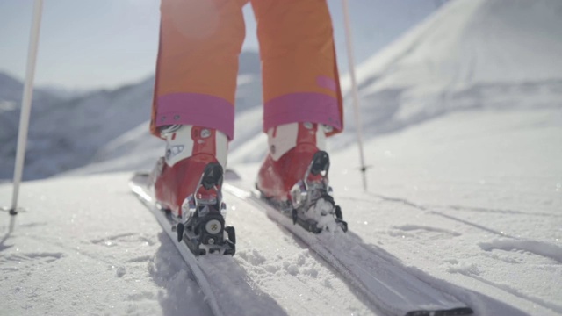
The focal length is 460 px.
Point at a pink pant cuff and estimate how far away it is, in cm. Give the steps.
Pixel: (196, 111)
Edge pixels: (156, 104), (234, 118)
Apparent size = √((234 - 156)² + (118 - 104)²) = 79 px
Real size ≈ 17.0 cm
Depth = focal length · real size / apparent size = 460 · 17.0 / 79 = 99.0 cm
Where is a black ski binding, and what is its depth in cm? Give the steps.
Pixel: (206, 218)
Edge pixels: (206, 254), (209, 163)
Apparent size = √((209 - 206)² + (254 - 163)²) = 91 px
Real size ≈ 18.0 cm
Depth = focal length · real size / apparent size = 460 · 18.0 / 91 = 91.0 cm
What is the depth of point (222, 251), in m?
0.914
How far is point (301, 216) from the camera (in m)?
1.114
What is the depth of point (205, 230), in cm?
90.8
